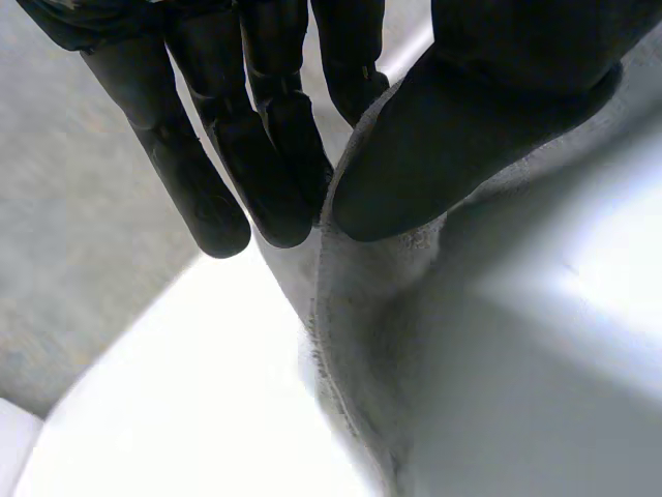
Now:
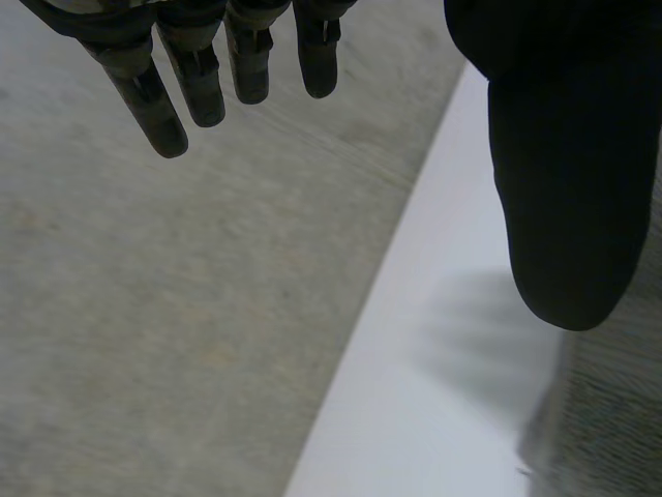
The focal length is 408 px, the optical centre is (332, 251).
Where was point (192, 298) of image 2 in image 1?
[83, 147]
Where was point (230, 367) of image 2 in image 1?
[99, 220]
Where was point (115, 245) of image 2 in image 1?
[17, 67]
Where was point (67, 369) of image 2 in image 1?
out of view
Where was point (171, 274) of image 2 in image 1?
[68, 117]
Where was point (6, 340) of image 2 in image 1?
out of view
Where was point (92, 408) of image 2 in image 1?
out of view
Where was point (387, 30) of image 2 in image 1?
out of view
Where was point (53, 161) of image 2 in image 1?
out of view
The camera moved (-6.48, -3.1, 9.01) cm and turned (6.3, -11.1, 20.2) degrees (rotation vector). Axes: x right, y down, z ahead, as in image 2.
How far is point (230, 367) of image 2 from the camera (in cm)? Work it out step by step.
Match in image 1: (99, 220)
Lens distortion: small
With the camera's turn undone = (99, 220) rotated by (-6.3, 11.1, -20.2) degrees = (203, 328)
Shift in y = 328 - 367 = -39 px
Pixels from centre = 328 - 251 = 77 px
Depth = (focal length * move down - pixels from centre * move ahead) / shift = (408 * (-3.1) - 77 * 9.01) / (-39) = (-1264.8 - 693.77) / (-39) = -1958.57 / (-39) = 50.2 cm
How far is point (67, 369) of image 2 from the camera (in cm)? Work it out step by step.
Match in image 1: out of view, so can't triangulate
Depth by eye: about 45.6 cm
